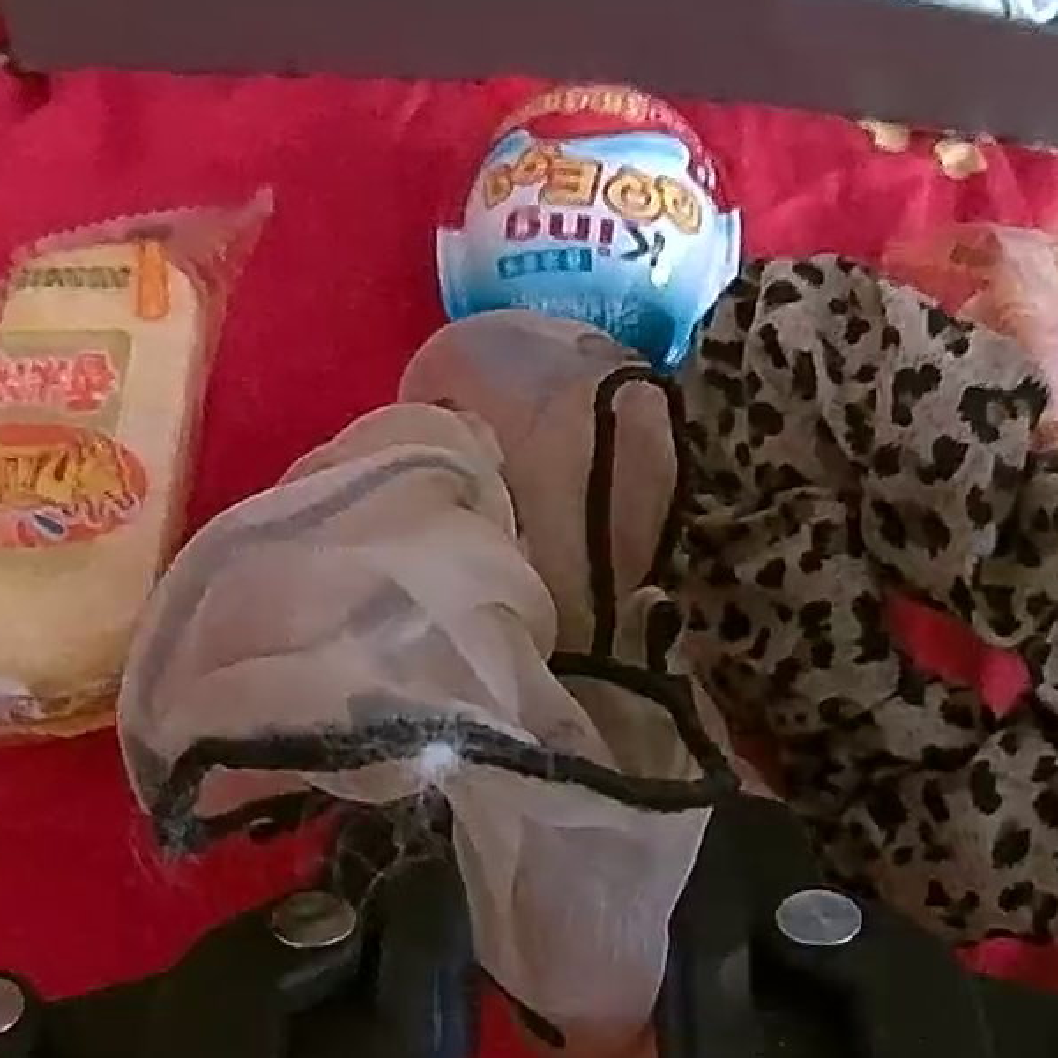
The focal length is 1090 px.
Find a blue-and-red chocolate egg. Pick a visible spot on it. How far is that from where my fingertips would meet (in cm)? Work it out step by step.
Where the fingertips would meet: at (575, 709), depth ≈ 13.1 cm
Blue-and-red chocolate egg: at (586, 240), depth ≈ 17.0 cm
Ahead = object depth − fingertip depth = 17.0 − 13.1 = 3.9 cm
Right of the fingertips ≈ 0.2 cm
Down from the fingertips ≈ -6.4 cm
Distance = √(ahead² + right² + down²) = √(3.9² + 0.2² + (-6.4)²) = 7.5 cm
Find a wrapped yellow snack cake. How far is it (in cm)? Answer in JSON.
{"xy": [57, 469], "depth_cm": 14.3}
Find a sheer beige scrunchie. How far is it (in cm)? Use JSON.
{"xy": [401, 610], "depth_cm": 9.2}
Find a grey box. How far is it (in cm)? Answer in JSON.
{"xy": [577, 29], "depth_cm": 23.2}
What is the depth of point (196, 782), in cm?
9.1
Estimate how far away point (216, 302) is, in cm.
17.4
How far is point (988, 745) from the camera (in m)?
0.133
